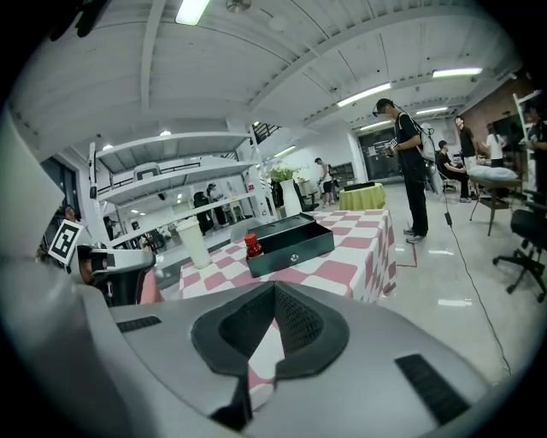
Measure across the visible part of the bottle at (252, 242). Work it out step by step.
Real span ≈ 6.2 cm
Endpoints: (250, 233), (255, 256)
Span in pixels = √((255 - 250)² + (256 - 233)²) = 24 px
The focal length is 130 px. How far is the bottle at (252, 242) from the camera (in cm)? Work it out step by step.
Depth = focal length × real span / span in pixels = 130 × 6.2 / 24 = 33.6 cm
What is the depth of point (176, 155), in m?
1.472
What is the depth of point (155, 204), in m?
4.674
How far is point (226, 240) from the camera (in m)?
1.420
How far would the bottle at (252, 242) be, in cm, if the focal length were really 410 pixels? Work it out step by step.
Depth = focal length × real span / span in pixels = 410 × 6.2 / 24 = 105.9 cm
